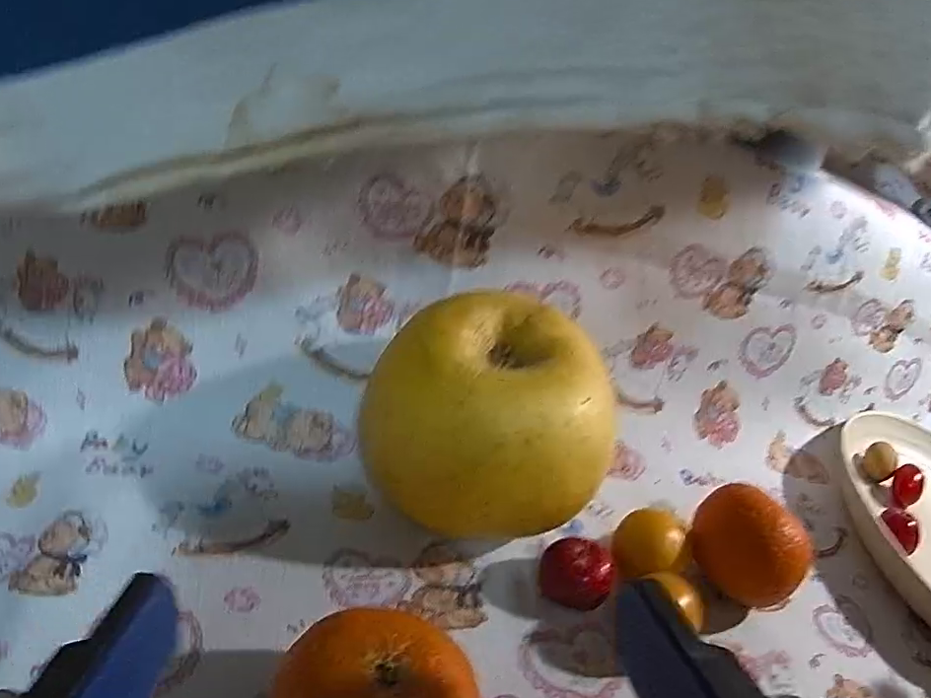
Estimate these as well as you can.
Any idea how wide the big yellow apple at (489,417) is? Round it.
approx. 8cm
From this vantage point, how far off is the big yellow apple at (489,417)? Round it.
approx. 17cm
